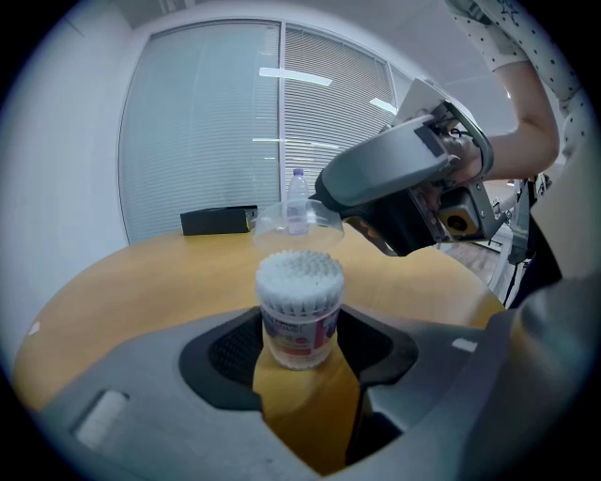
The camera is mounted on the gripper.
The photo places the container located at (x=300, y=312) at a depth of 61mm.
The distance from the camera to the spot at (x=335, y=119) comes out to 824mm.
The distance separating the container located at (x=300, y=312) and the spot at (x=203, y=181) is roughly 915mm.
Along the camera's viewing axis, the spot at (x=324, y=181) is 66mm out.
Between the spot at (x=381, y=203) and the spot at (x=258, y=113), the one that lies farther from the camera is the spot at (x=258, y=113).
The straight-line distance between the spot at (x=324, y=181) and the spot at (x=197, y=151) is 943mm.
The camera is separated from the spot at (x=203, y=181) by 691mm.
The z-distance from the camera to the spot at (x=197, y=151) is 629mm.
